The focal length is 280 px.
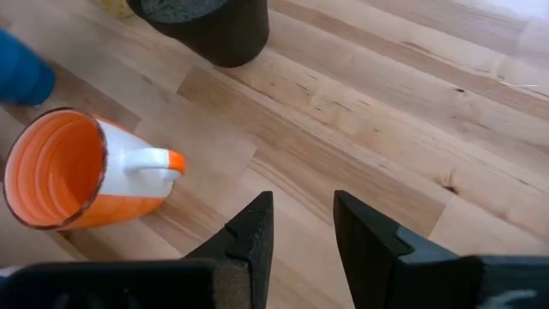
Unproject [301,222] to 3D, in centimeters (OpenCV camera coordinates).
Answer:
(1.9, 6.0, 25.2)

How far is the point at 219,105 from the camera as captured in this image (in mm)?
296

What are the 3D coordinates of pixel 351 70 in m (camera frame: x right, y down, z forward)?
(0.070, -0.083, 0.273)

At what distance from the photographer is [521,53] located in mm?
243

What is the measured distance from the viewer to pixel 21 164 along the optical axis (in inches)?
8.09

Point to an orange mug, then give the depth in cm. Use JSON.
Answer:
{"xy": [59, 172], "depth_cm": 23.0}

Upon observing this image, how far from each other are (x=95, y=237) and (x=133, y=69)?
19.5cm

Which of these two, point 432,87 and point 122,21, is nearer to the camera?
point 432,87

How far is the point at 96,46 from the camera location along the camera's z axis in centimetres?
35.2

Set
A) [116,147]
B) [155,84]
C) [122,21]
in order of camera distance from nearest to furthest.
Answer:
1. [116,147]
2. [155,84]
3. [122,21]

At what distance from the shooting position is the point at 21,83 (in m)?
0.313

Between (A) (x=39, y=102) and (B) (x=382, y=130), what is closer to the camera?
(B) (x=382, y=130)

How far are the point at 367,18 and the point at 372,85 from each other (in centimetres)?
7.4

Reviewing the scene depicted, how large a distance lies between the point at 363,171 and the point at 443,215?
7.3 centimetres

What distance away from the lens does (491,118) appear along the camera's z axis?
23.7 cm

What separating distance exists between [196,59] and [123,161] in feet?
0.540

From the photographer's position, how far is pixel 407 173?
242mm

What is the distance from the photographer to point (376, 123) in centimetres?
25.7
